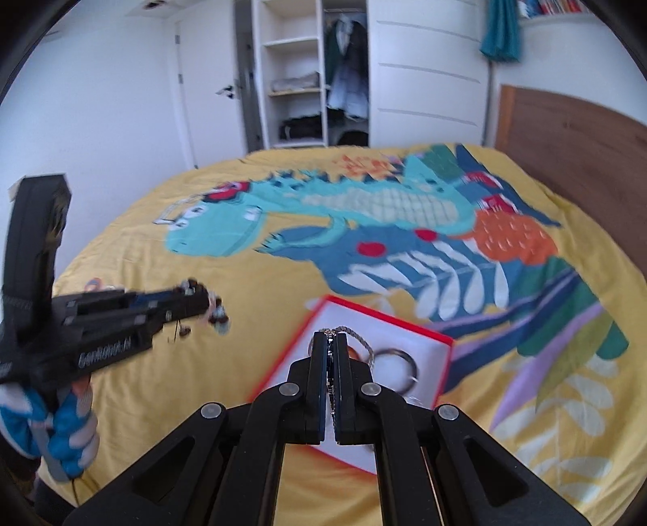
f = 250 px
### Please tell me the depth of point (387, 419) as seen from the camera. (in cm)
6.3

### I'd like the distance from the camera to the open wardrobe near (303, 81). (in cm)
125.2

